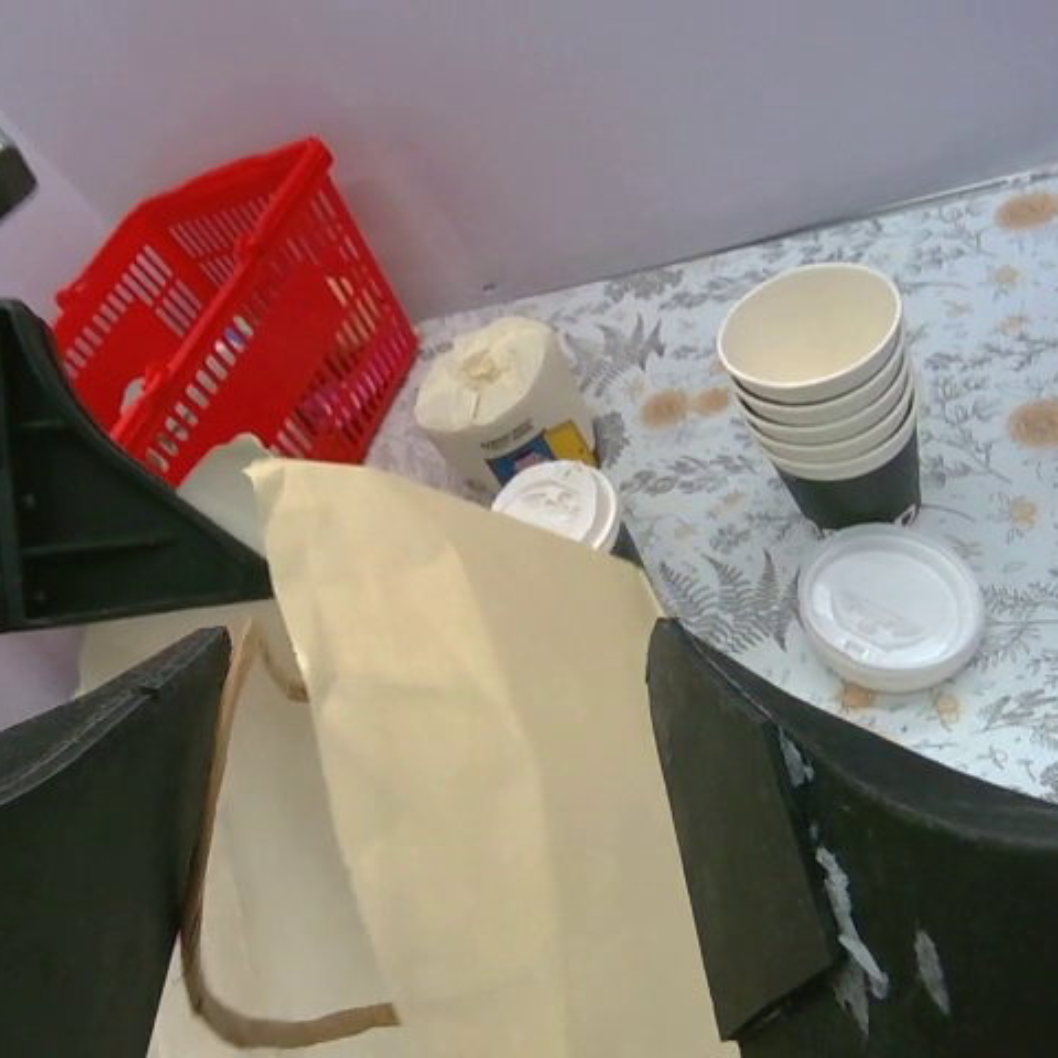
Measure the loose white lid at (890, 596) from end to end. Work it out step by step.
Real span ≈ 9.7 cm
Edges: (890, 525), (890, 693)
Span in the image = 693 - 525 = 168 px
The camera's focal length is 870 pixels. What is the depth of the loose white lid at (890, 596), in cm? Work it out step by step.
Distance from the camera = focal length * real span / span in the image = 870 * 9.7 / 168 = 50.2 cm
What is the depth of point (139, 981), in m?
0.106
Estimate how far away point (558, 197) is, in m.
0.812
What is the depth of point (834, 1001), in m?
0.079
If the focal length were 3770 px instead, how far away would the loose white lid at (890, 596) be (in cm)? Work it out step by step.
Distance from the camera = focal length * real span / span in the image = 3770 * 9.7 / 168 = 217.7 cm
